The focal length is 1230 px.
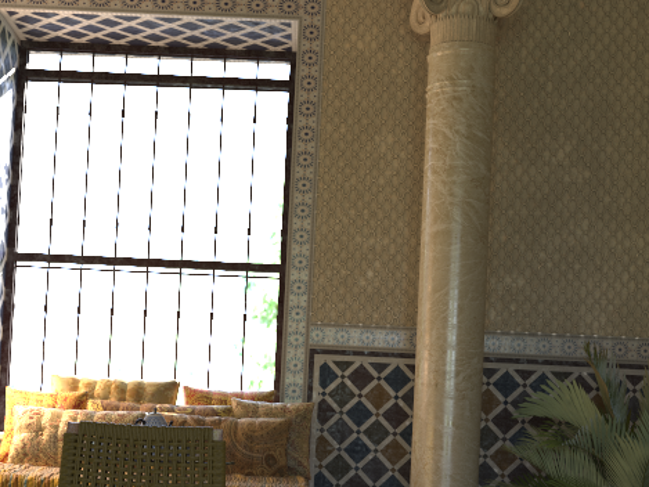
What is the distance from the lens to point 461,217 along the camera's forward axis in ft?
34.0

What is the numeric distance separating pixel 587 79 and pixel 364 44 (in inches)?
81.3

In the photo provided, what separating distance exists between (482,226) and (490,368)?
4.76 ft

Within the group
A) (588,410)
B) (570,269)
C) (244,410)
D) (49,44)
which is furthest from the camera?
(49,44)

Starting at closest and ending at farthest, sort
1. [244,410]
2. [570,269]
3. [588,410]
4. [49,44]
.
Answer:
[588,410]
[244,410]
[570,269]
[49,44]

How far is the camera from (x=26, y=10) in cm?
1158

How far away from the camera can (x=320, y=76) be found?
11.5 meters

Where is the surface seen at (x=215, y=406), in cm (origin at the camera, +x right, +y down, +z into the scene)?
(-96, 142, 1063)

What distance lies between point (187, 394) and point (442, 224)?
8.95 feet

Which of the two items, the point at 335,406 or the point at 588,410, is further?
the point at 335,406

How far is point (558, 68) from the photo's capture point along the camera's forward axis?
1154 cm

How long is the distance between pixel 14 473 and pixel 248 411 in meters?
2.08

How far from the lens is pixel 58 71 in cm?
1244

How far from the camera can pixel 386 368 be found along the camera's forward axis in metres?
11.1

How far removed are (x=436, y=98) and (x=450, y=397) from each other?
255cm

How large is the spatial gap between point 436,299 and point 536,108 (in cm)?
229

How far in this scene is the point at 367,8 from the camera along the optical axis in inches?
456

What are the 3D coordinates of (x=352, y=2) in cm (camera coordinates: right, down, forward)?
(25, -221, 1160)

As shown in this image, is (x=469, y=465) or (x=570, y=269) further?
(x=570, y=269)

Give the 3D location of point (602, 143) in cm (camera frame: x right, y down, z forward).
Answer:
(254, -90, 1145)

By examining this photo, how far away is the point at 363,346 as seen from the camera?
36.5ft

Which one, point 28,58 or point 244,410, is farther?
point 28,58

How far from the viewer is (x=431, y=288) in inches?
408
